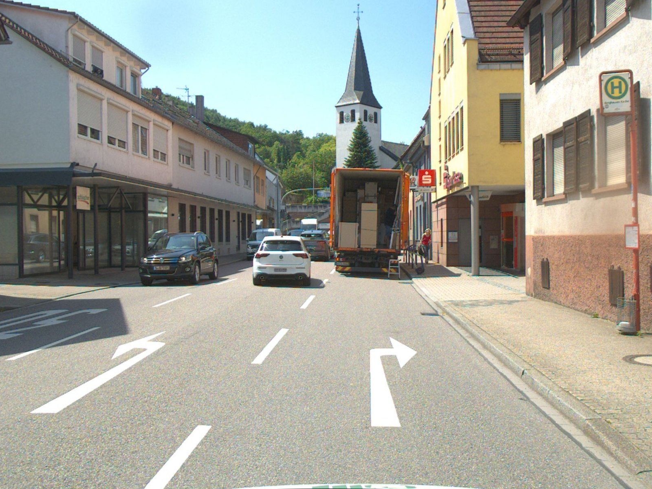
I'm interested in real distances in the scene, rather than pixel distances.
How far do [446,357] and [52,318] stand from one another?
335 inches

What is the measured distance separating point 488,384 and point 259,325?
5115mm

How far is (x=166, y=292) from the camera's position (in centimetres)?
1811

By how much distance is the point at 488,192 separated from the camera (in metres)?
26.3

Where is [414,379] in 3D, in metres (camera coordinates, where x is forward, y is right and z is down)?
(7.29, 0.98, 1.43)

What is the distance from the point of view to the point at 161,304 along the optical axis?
14972 millimetres

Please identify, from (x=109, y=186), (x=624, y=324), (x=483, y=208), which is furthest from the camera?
(x=483, y=208)

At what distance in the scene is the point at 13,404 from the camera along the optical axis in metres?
6.11

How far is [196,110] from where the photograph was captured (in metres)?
53.1

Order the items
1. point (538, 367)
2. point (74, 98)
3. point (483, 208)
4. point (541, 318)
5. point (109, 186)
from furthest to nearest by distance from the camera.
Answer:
point (483, 208) → point (109, 186) → point (74, 98) → point (541, 318) → point (538, 367)

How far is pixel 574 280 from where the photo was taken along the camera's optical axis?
13.0 m

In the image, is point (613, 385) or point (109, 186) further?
point (109, 186)

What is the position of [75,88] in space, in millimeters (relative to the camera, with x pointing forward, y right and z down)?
(22762, -8639, -5151)

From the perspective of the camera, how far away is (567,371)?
281 inches

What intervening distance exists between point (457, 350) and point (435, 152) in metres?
24.6

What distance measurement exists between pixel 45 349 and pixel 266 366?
366cm

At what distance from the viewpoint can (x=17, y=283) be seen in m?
22.3

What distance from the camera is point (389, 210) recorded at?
88.5 feet

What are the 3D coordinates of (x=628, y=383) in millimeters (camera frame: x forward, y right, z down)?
(6448, 2967, 1303)

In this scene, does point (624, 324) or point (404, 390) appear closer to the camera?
point (404, 390)

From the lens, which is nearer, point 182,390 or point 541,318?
point 182,390

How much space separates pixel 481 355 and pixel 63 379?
5213mm

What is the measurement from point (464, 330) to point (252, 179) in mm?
41482
